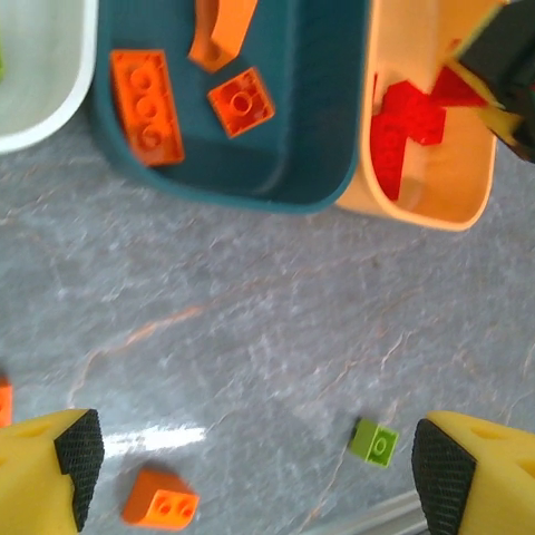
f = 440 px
If the image were flipped only top to bottom, which side of the orange brick near (139,71) would the lime green lego near (372,443) be on, right or left?
right
Which way would a fan aimed from the lime green lego near (372,443) at the orange brick near (139,71) push the air, left or right as seen by the camera?
left
If you cropped rows off the top of the photo one at a time, which of the lime green lego near (372,443) or the orange brick near (139,71) would disappear first?
the orange brick
